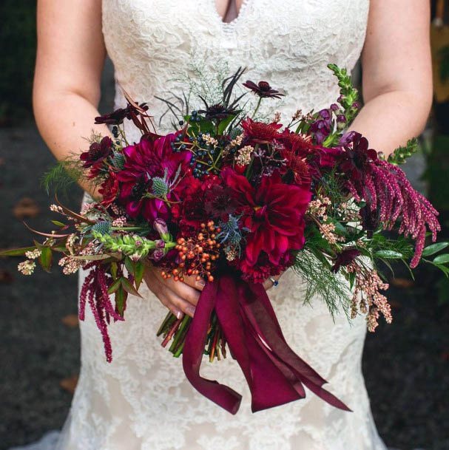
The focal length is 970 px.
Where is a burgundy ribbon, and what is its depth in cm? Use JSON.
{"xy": [249, 349], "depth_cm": 129.6}
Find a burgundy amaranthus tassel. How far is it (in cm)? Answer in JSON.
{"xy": [396, 203], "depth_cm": 119.4}
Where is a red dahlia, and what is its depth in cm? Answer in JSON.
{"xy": [269, 216], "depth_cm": 116.0}
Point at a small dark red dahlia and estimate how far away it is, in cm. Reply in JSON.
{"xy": [152, 177], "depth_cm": 119.0}
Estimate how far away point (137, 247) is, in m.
1.150
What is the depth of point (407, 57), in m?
1.530
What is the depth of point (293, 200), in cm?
114.6
